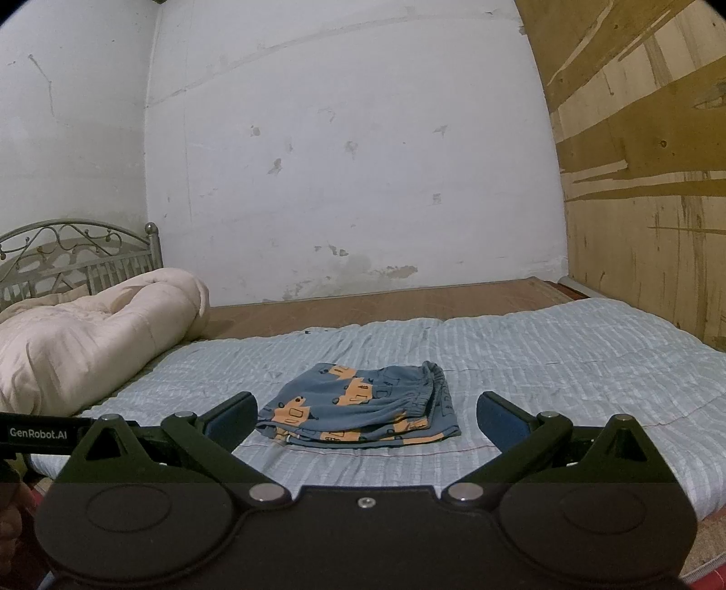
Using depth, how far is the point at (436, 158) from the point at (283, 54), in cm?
105.1 cm.

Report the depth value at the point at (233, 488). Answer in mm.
56 mm.

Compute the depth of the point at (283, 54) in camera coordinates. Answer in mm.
1422 mm.

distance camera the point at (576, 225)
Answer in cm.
123.2 cm.

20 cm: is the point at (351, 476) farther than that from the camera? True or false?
True.

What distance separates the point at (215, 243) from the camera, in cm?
176.9 cm.

